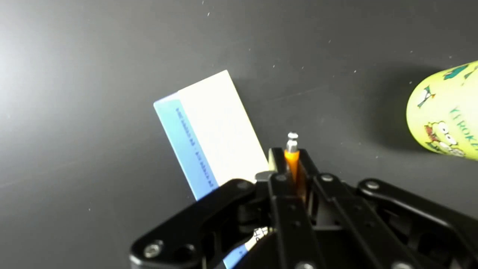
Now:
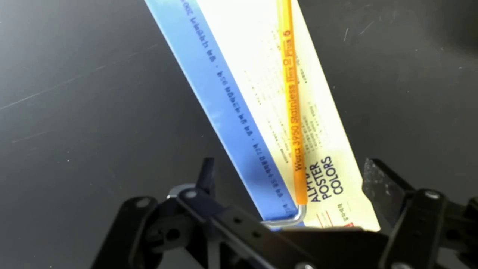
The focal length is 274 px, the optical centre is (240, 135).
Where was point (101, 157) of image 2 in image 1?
[112, 211]
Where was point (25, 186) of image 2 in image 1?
[52, 232]
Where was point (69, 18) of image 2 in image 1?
[109, 116]
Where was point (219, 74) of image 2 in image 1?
[196, 155]
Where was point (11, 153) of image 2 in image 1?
[49, 205]
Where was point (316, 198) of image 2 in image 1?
hidden
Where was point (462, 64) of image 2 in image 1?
[377, 154]
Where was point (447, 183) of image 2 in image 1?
hidden
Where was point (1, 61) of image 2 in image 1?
[60, 141]
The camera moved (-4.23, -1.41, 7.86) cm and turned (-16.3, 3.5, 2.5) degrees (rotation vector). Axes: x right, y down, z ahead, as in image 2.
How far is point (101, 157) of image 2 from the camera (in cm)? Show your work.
In image 1: (112, 211)
Lens distortion: small
With the camera's turn undone = (112, 211) rotated by (16.3, -3.5, -2.5) degrees = (98, 138)
Disparity in y = 138 − 157 = -19 px
Pixels from centre = 138 − 135 = 3 px
Depth = (focal length × move down − pixels from centre × move ahead) / disparity = (274 × (-1.41) − 3 × 7.86) / (-19) = (-386.34 − 23.58) / (-19) = -409.92 / (-19) = 21.6 cm
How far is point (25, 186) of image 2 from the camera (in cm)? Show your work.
In image 1: (52, 232)
Lens distortion: small
With the camera's turn undone = (52, 232) rotated by (16.3, -3.5, -2.5) degrees = (42, 161)
Disparity in y = 161 − 186 = -25 px
Pixels from centre = 161 − 135 = 26 px
Depth = (focal length × move down − pixels from centre × move ahead) / disparity = (274 × (-1.41) − 26 × 7.86) / (-25) = (-386.34 − 204.36) / (-25) = -590.7 / (-25) = 23.6 cm
